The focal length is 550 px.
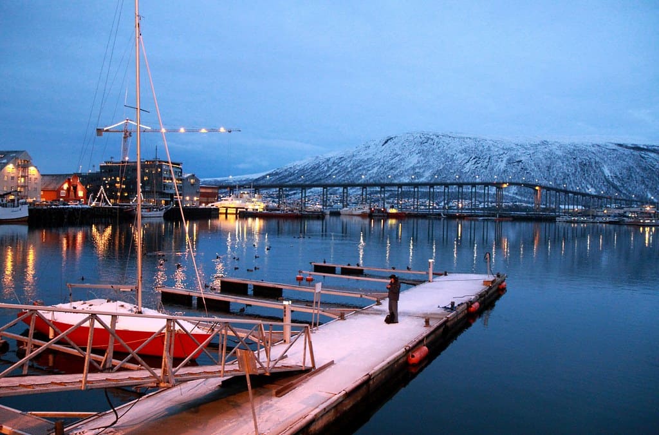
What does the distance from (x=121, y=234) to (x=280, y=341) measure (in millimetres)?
67352

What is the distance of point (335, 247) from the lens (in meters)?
68.4

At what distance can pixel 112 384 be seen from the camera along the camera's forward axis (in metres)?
9.72

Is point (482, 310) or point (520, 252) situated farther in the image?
point (520, 252)

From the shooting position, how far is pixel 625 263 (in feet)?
180

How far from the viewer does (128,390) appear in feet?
50.5

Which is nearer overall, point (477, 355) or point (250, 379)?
point (250, 379)

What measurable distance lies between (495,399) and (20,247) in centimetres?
5133

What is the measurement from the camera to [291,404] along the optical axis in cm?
1171

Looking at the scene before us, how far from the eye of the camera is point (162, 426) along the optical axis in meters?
10.4

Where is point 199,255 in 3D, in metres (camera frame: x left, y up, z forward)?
(12.75, -3.71, 53.66)

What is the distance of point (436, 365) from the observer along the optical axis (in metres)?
18.7

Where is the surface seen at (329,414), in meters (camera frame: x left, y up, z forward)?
(0.01, -4.21, 11.71)

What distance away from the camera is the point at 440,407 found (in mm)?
15203

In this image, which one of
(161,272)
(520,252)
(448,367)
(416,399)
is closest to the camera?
(416,399)

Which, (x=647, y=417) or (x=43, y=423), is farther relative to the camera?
(x=647, y=417)

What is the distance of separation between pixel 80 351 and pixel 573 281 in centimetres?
3820

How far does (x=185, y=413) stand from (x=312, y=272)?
29.0m

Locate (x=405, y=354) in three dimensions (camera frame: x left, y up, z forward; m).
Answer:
(-2.29, -4.11, 16.45)

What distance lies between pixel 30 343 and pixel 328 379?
6609 mm

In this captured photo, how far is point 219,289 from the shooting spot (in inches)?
1332

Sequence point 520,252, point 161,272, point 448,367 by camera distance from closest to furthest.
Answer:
point 448,367 → point 161,272 → point 520,252

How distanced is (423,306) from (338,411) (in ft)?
41.0
